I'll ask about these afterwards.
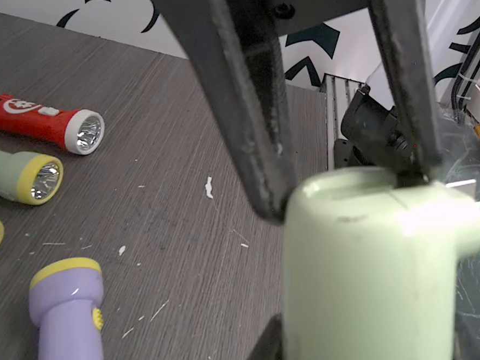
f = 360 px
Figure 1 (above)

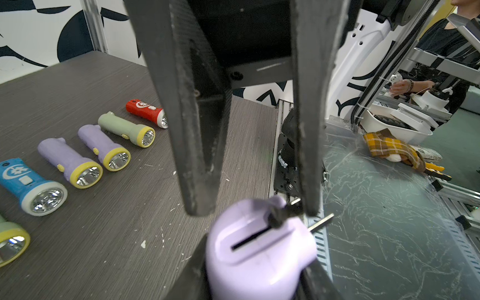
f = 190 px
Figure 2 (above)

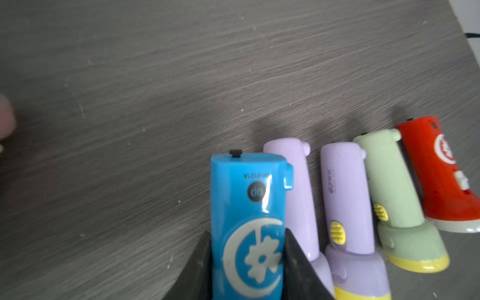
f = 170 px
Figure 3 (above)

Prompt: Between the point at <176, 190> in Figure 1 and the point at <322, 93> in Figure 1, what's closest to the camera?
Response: point at <176, 190> in Figure 1

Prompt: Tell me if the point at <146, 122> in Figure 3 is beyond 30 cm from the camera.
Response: no

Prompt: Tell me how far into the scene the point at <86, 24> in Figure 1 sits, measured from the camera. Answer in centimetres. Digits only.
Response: 76.9

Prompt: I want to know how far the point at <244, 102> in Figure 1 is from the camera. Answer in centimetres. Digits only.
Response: 7.6

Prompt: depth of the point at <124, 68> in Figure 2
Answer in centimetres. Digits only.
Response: 66.6

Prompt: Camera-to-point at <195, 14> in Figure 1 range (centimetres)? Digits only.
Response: 7.7

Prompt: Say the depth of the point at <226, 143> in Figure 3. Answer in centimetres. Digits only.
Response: 15.4

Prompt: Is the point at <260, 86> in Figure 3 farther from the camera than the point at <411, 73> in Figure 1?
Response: yes

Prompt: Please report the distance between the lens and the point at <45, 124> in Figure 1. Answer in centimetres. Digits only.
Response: 48.7

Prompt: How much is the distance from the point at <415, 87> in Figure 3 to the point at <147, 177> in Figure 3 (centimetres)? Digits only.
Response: 35.1

